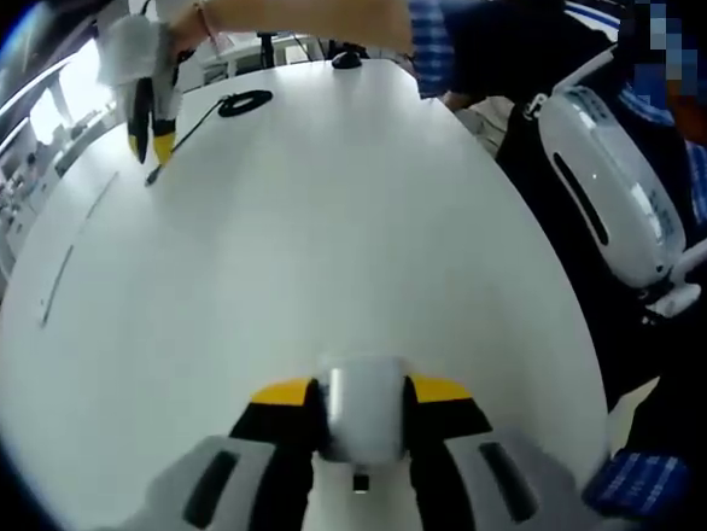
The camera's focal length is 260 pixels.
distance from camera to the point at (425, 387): 0.09 meters
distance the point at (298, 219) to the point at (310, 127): 0.16 meters
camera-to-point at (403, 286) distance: 0.16 meters
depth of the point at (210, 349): 0.13 meters
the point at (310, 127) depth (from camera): 0.28 meters
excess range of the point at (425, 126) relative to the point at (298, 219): 0.09 meters
